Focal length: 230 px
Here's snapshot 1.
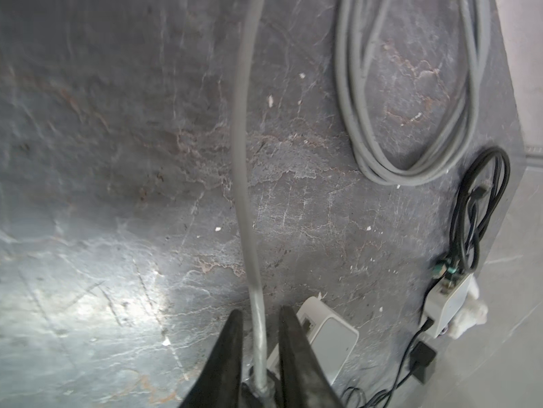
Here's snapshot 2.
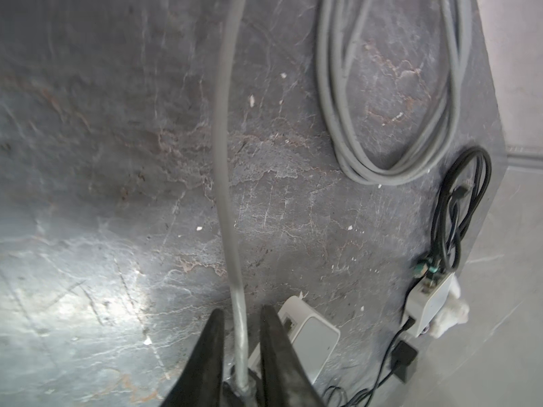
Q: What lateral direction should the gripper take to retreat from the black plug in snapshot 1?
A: left
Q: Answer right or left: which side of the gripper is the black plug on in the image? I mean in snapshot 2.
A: right
